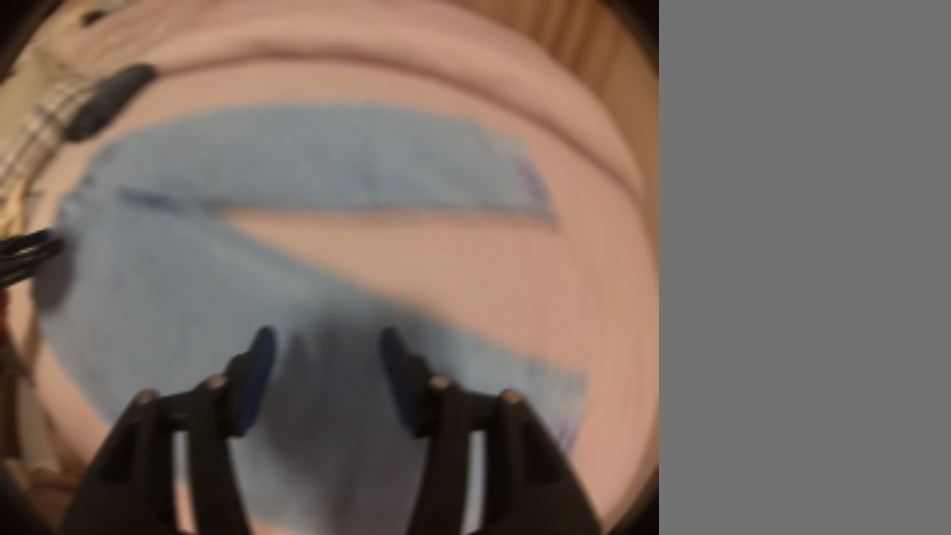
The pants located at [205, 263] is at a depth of 15.1 cm.
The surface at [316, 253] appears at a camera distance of 16.0 cm.
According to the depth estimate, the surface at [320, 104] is 22.4 cm from the camera.
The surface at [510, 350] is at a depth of 13.5 cm.
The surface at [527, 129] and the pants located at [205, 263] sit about 44.5 cm from each other.
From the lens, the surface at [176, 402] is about 6.5 cm away.
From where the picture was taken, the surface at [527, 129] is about 25.3 cm away.
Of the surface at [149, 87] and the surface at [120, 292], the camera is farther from the surface at [149, 87].
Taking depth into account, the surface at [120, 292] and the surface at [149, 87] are 49.8 cm apart.
